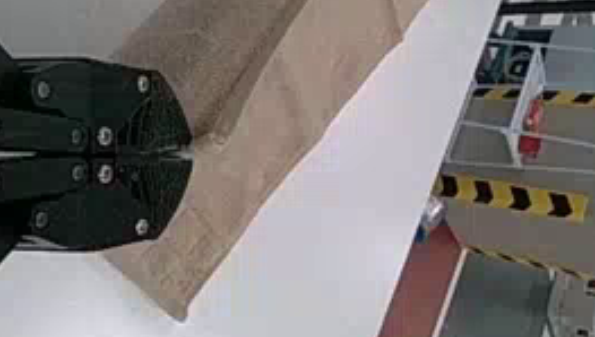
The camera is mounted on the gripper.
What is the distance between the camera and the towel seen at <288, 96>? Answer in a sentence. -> The distance from the camera to the towel seen at <288, 96> is 0.444 m.
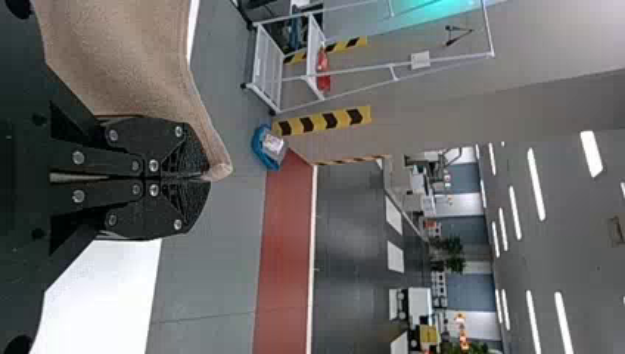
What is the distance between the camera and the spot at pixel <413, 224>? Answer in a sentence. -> The distance from the camera to the spot at pixel <413, 224> is 10.126 m.
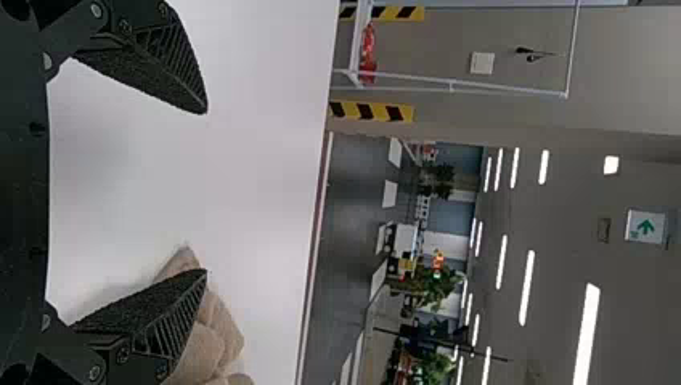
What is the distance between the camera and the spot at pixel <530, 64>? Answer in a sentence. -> The distance from the camera to the spot at pixel <530, 64> is 1.976 m.
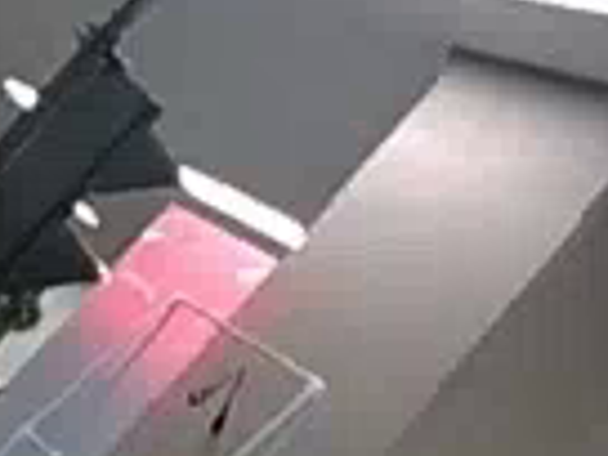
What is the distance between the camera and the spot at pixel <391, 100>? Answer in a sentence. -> The distance from the camera to the spot at pixel <391, 100> is 3.715 m.
